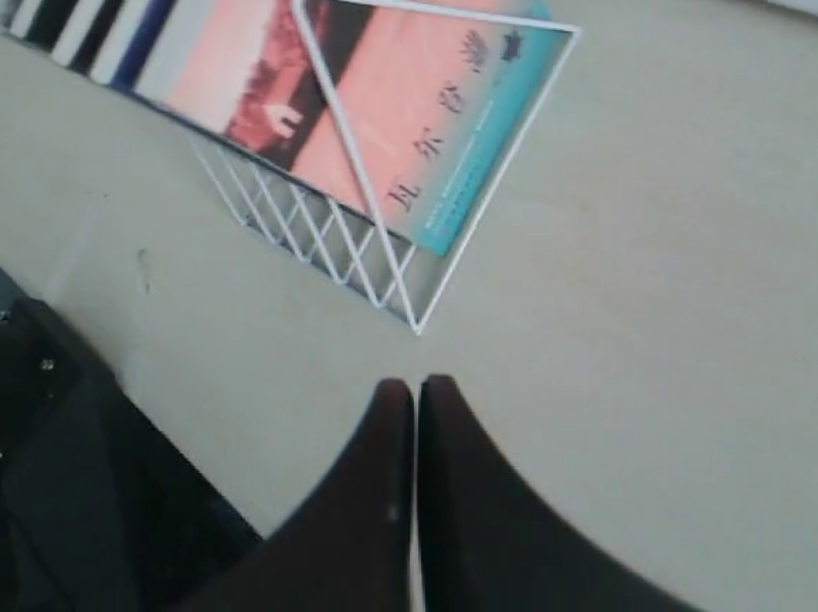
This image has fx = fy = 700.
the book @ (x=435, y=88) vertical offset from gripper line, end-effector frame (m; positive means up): +0.028
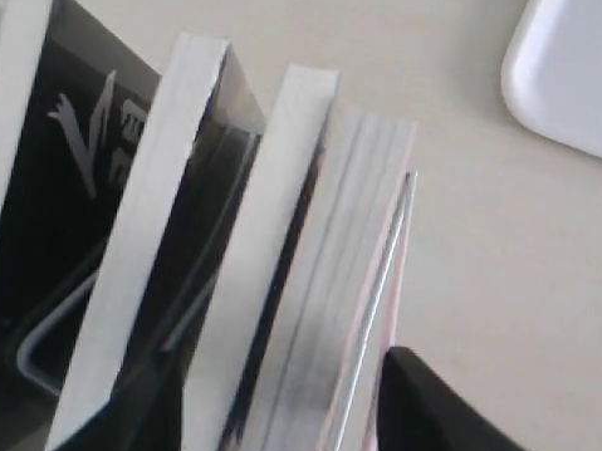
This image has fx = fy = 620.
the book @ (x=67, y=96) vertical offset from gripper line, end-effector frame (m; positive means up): +0.049
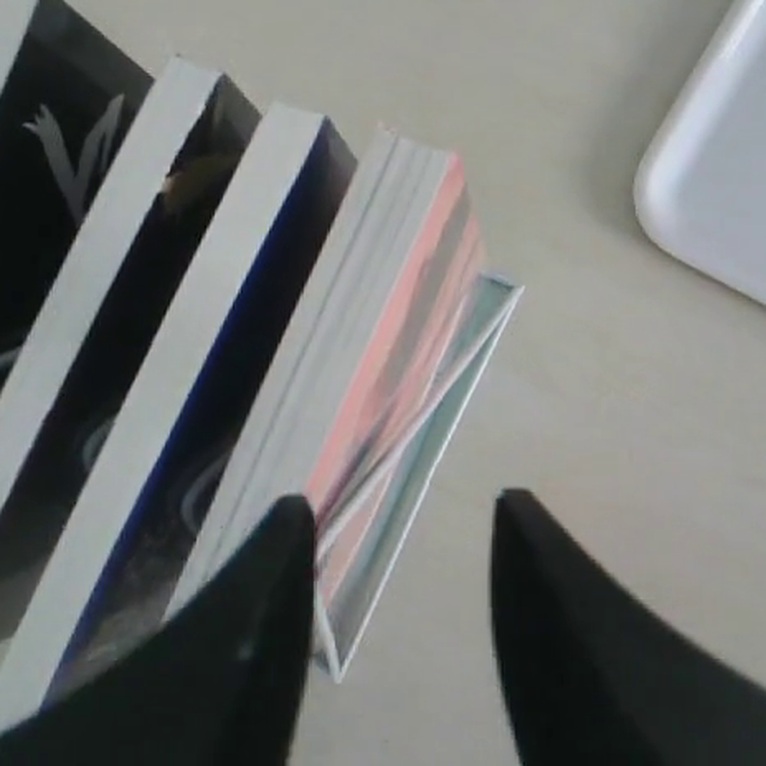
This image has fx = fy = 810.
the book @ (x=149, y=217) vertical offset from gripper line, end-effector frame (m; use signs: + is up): +0.036
